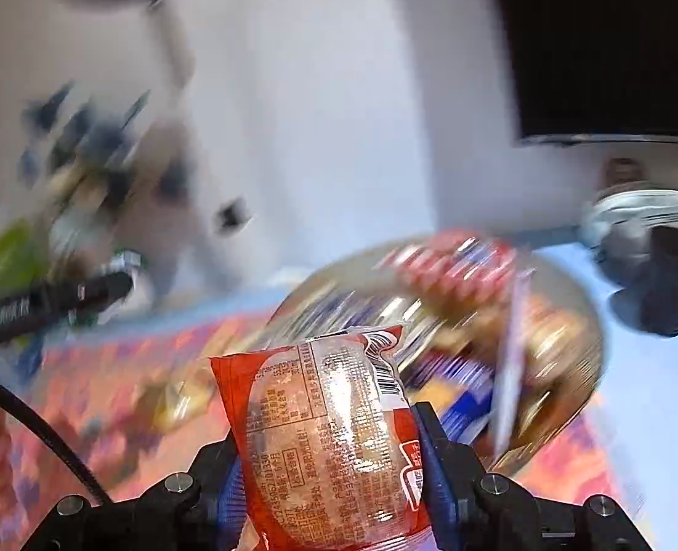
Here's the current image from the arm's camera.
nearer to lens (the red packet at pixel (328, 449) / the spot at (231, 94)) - the red packet at pixel (328, 449)
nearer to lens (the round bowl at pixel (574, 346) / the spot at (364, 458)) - the spot at (364, 458)
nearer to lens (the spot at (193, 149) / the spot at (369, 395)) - the spot at (369, 395)
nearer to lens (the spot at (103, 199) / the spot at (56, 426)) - the spot at (56, 426)
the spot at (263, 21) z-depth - 39.0 centimeters
